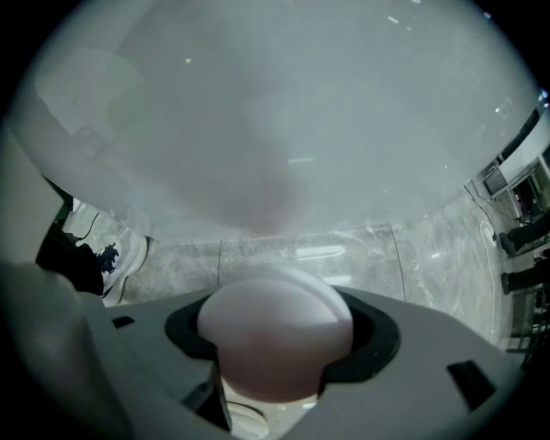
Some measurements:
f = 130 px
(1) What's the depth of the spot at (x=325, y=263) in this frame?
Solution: 24.4 centimetres.
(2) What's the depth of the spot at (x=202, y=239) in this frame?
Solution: 27.7 centimetres.
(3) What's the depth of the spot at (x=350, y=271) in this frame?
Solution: 23.3 centimetres.
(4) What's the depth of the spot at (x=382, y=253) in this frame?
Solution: 24.0 centimetres.
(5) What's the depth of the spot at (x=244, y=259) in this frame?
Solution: 25.6 centimetres.
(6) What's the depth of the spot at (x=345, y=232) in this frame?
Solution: 26.6 centimetres.
